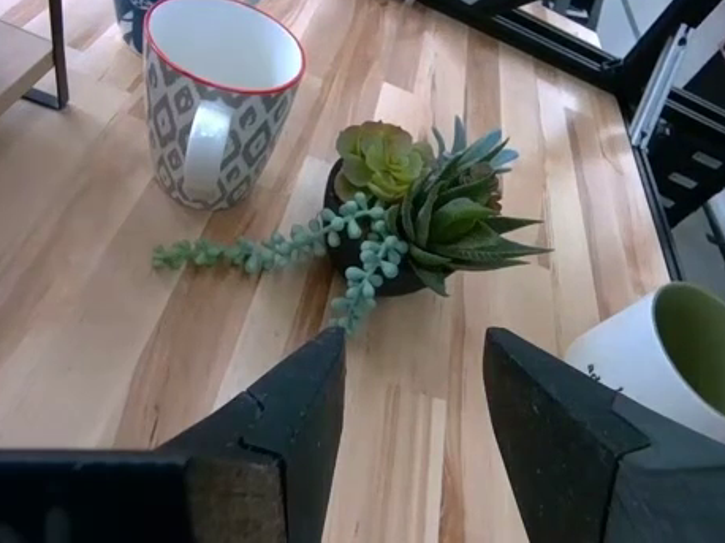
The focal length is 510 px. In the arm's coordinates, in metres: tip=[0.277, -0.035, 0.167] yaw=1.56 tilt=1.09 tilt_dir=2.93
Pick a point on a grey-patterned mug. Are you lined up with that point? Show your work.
Grey-patterned mug: pixel (222, 67)
Spot straight below the gripper: (261, 536)
Gap right in the image ≈ -0.076 m
Gap up in the image ≈ 0.235 m
Image right, in the arm's axes = (cos(yaw), sin(yaw)) = (cos(1.56), sin(1.56)) = (0.011, 1.000)
Image up, in the arm's axes = (-sin(yaw), cos(yaw)) = (-1.000, 0.011)
Move = gap right × image right + gap up × image up = -0.076 × (0.011, 1.000) + 0.235 × (-1.000, 0.011) = (-0.236, -0.073) m
Target = tip + move = (0.277, -0.035) + (-0.236, -0.073) = (0.041, -0.108) m
Length of the move = √((-0.236)² + (-0.073)²) = 0.247 m
Lined up (within 0.02 m)? 0.247 ≥ 0.02, so no
